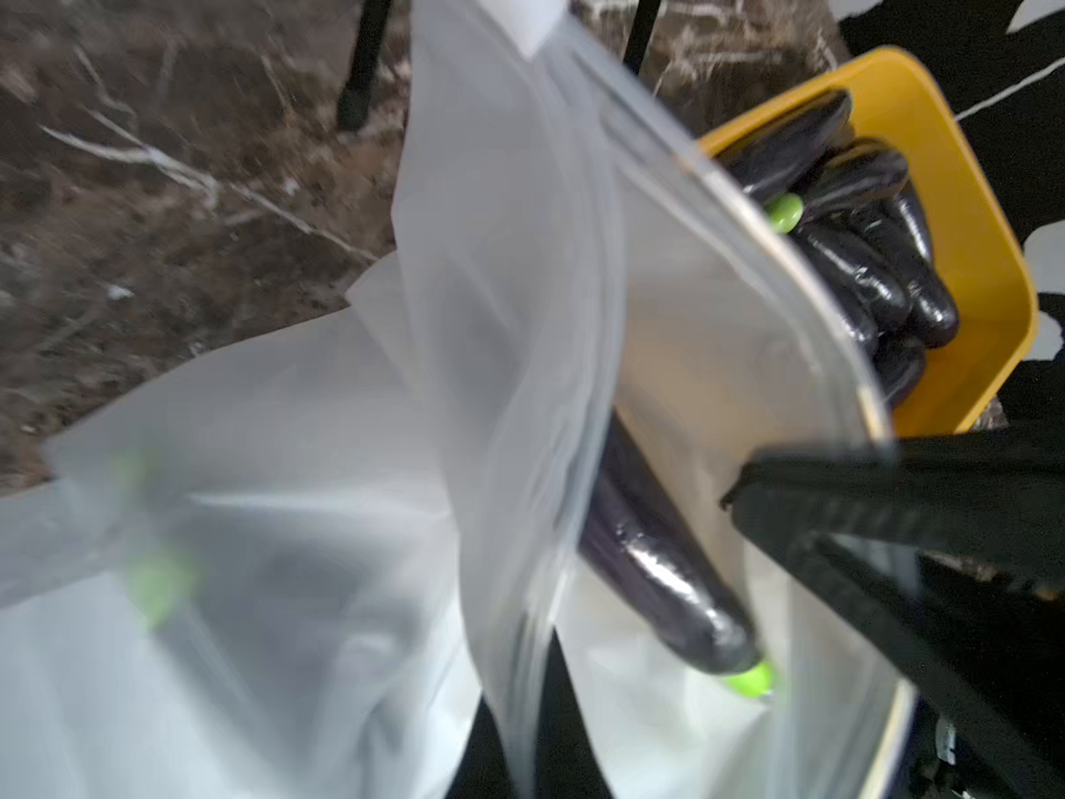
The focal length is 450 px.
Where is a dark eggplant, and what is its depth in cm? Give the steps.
Position in the image: (785, 145)
Edges: (779, 119), (812, 165)
Span in the image = sqrt((812 - 779)^2 + (165 - 119)^2) = 57 px
True span: about 3.8 cm
Distance = focal length * true span / span in the image = 450 * 3.8 / 57 = 30.0 cm
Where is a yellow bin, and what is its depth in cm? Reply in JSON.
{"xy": [900, 112], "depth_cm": 37.3}
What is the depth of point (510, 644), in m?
0.083
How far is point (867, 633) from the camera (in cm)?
8.8
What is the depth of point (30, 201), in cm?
22.3
